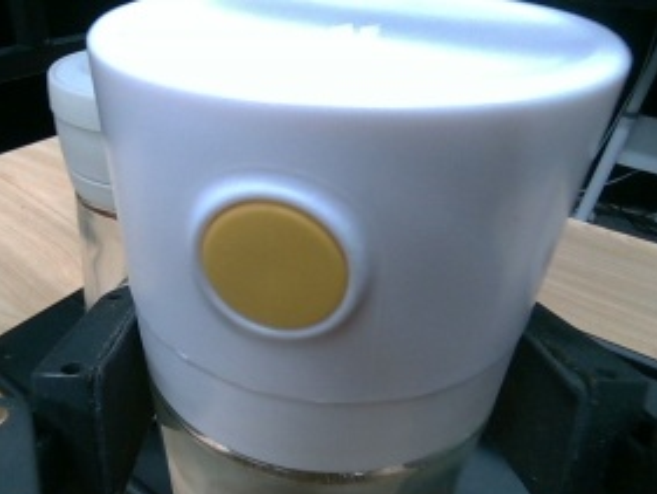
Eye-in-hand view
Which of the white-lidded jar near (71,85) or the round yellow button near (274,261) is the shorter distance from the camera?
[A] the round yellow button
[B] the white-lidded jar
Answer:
A
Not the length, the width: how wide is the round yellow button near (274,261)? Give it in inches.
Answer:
0.5 inches.
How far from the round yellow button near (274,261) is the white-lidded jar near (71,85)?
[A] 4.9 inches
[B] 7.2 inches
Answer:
A
